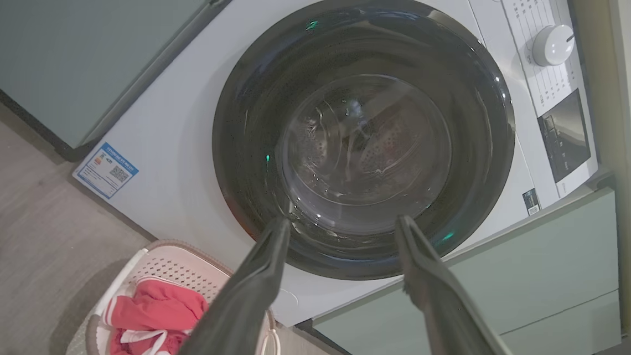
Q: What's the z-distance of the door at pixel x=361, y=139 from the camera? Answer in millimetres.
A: 484 millimetres
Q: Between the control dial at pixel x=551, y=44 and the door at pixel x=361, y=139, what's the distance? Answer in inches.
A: 12 inches
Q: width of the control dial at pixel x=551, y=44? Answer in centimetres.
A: 7 centimetres
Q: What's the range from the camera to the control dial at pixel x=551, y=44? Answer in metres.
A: 0.39 metres
